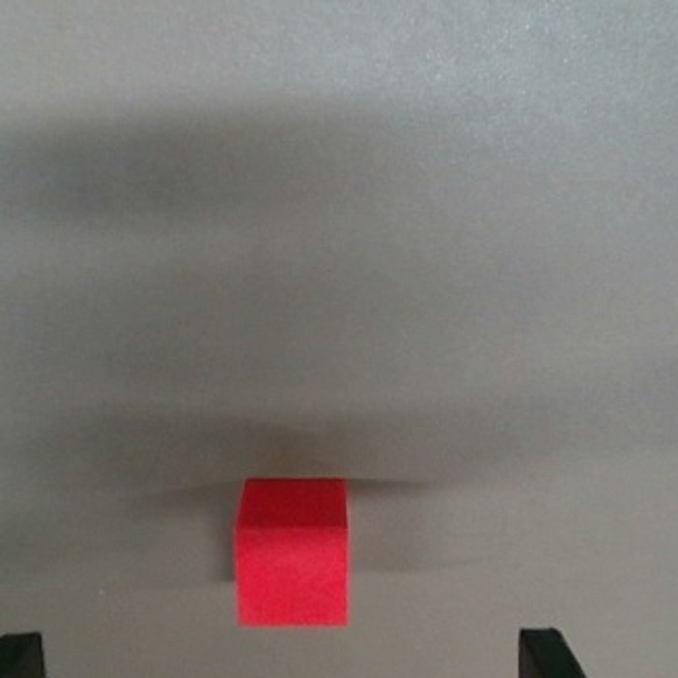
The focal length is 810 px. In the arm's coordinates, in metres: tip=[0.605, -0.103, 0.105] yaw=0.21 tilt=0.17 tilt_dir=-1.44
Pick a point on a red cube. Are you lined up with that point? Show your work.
Red cube: at (293, 529)
Where the gripper would land: (304, 435)
Error right in the image ≈ -0.003 m
Error up in the image ≈ -0.018 m
Image right, in the arm's axes = (cos(yaw), sin(yaw)) = (cos(0.21), sin(0.21)) = (0.978, 0.208)
Image up, in the arm's axes = (-sin(yaw), cos(yaw)) = (-0.208, 0.978)
Move = error right × image right + error up × image up = -0.003 × (0.978, 0.208) + (-0.018) × (-0.208, 0.978) = (0.001, -0.018) m
Target = tip + move = (0.605, -0.103) + (0.001, -0.018) = (0.606, -0.121) m
Length of the move = √(0.001² + (-0.018)²) = 0.018 m
Lined up (within 0.02 m)? 0.018 < 0.02, so yes
